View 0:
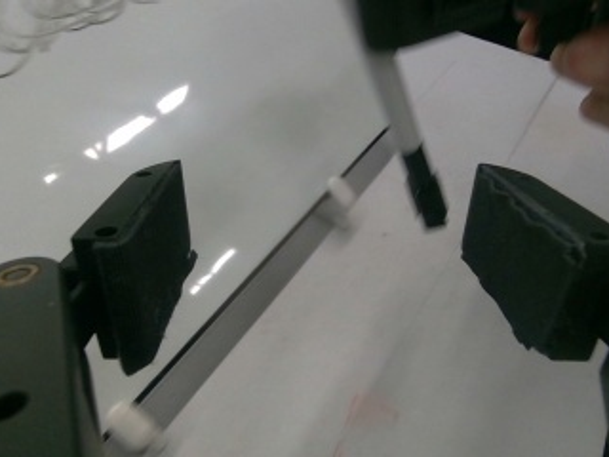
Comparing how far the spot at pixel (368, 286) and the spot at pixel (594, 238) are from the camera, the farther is the spot at pixel (368, 286).
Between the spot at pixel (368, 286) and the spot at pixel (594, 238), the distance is 18.9 cm.
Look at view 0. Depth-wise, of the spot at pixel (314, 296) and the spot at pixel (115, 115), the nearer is the spot at pixel (115, 115).
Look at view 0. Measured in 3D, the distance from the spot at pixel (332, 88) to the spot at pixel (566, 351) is 23.3 cm.
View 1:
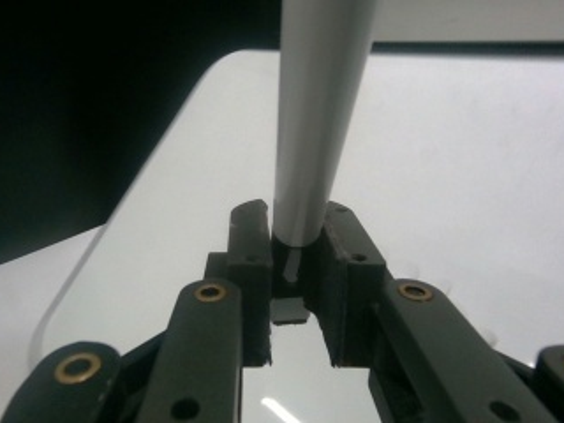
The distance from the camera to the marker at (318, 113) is 6.2 cm.
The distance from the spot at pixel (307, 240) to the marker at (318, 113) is 3.7 cm.
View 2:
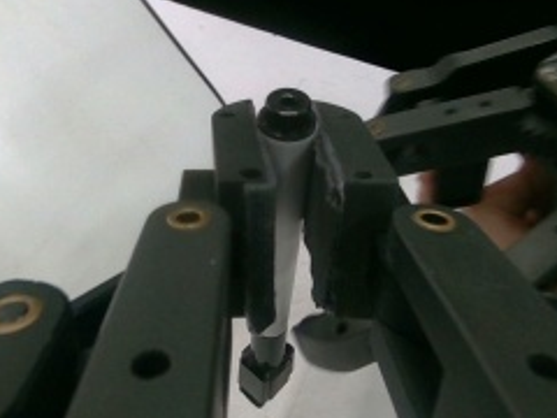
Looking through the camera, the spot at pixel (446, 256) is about 7.1 cm away.
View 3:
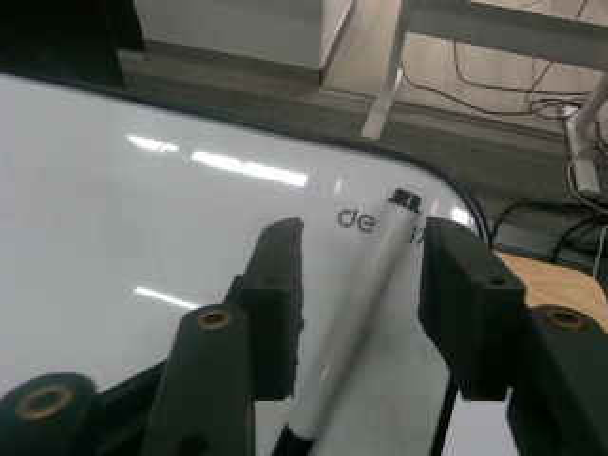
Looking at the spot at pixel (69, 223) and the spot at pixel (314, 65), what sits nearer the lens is the spot at pixel (69, 223).
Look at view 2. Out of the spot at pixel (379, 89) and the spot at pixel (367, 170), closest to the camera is the spot at pixel (367, 170).
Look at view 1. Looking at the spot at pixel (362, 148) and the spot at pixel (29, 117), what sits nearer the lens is the spot at pixel (362, 148).
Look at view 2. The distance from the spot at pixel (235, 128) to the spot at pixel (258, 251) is 2.6 cm.
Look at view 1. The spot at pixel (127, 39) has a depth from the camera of 45.5 cm.
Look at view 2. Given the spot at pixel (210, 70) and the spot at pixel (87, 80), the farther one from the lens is the spot at pixel (210, 70).
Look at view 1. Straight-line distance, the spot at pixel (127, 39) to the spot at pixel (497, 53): 41.3 cm.
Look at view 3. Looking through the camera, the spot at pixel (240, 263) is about 12.9 cm away.
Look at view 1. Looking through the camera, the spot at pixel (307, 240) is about 9.1 cm away.
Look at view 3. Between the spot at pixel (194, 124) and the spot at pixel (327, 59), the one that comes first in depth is the spot at pixel (194, 124).
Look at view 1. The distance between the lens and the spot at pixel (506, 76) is 19.4 cm.
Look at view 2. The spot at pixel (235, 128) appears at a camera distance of 10.0 cm.
